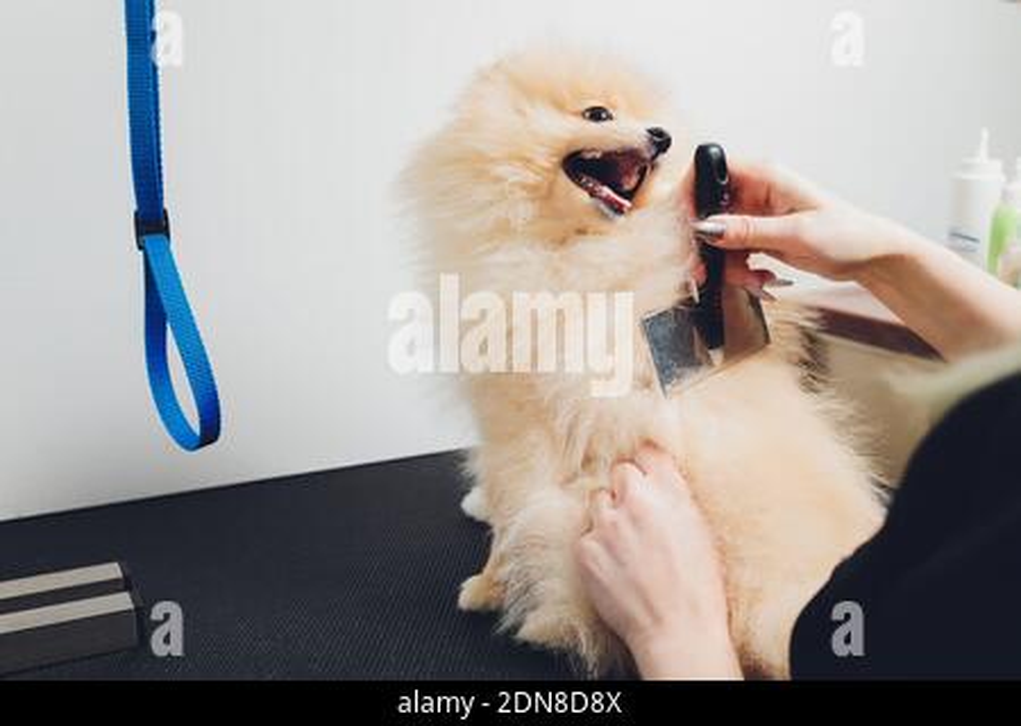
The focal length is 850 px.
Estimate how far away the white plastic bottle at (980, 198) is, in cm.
102.6
